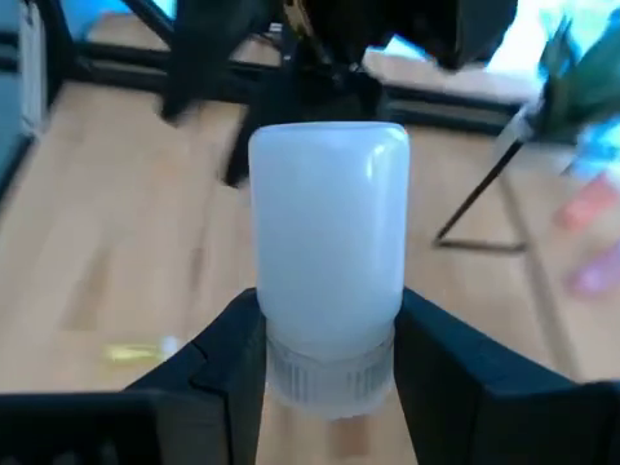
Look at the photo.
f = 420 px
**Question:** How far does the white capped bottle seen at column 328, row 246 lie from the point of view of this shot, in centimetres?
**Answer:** Approximately 8.4 cm.

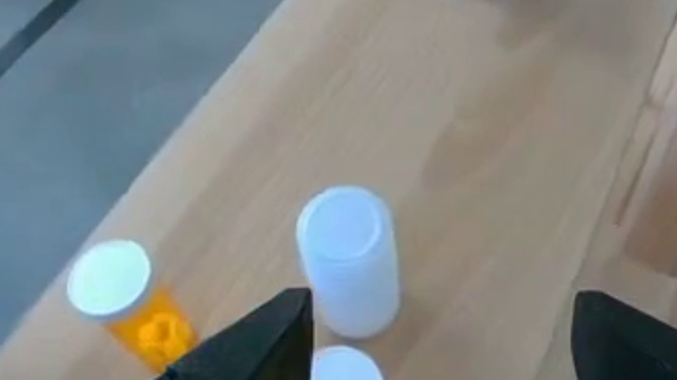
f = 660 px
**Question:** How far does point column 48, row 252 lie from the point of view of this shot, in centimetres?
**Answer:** Approximately 145.7 cm.

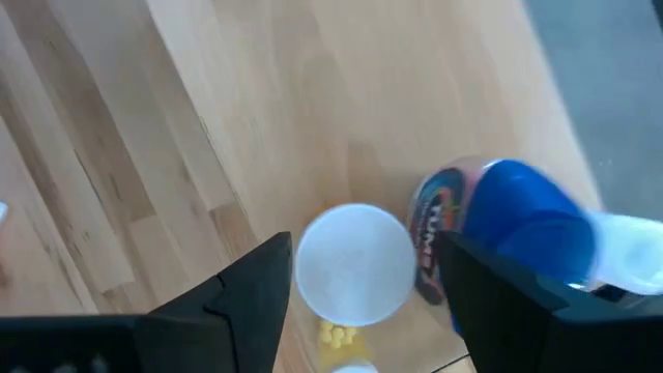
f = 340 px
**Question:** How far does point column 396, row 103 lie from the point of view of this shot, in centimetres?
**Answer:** Approximately 19.2 cm.

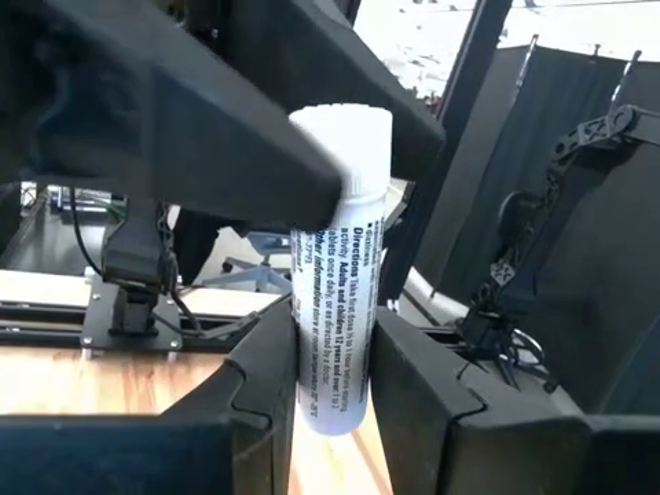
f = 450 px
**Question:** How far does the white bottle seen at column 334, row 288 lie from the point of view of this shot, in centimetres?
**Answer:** Approximately 8.9 cm.

